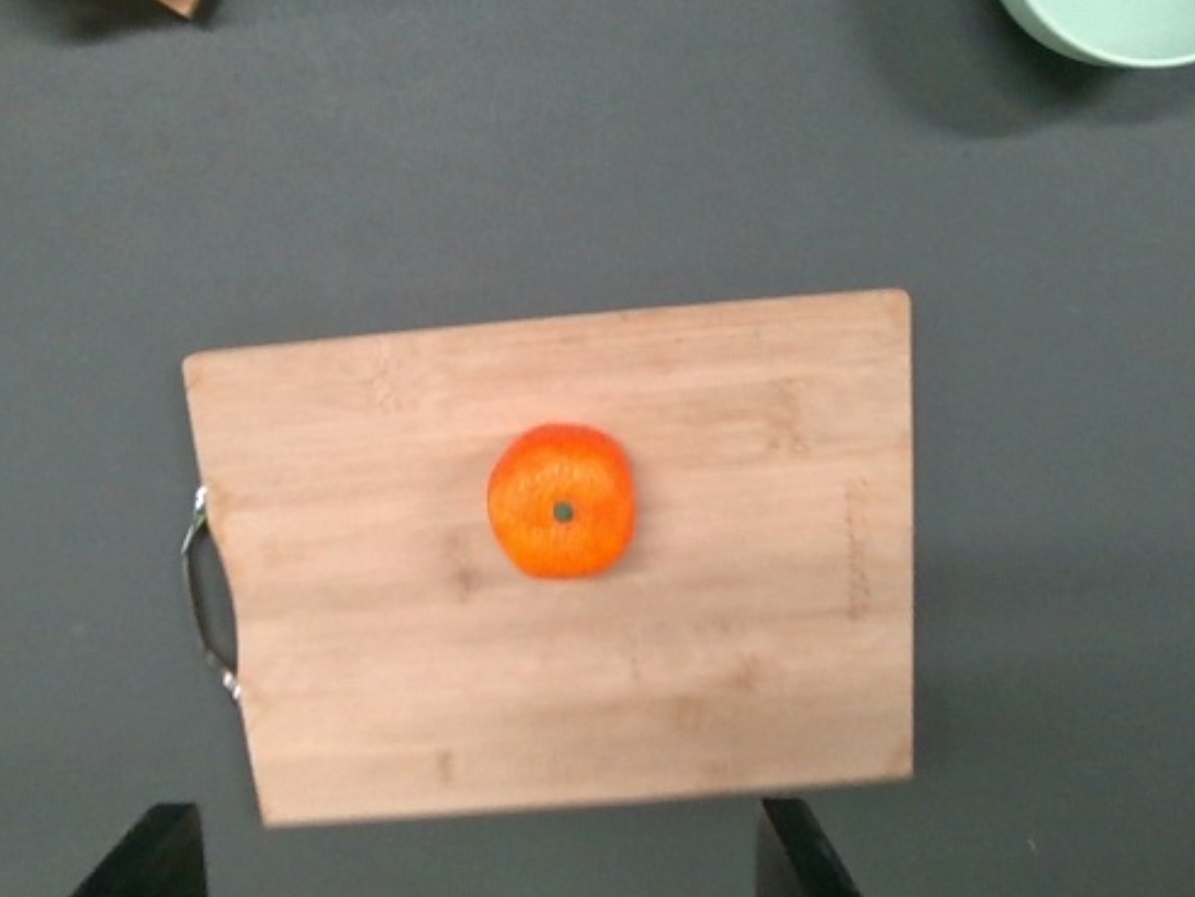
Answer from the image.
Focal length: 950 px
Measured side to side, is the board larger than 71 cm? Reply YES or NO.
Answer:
NO
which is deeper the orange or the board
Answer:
the board
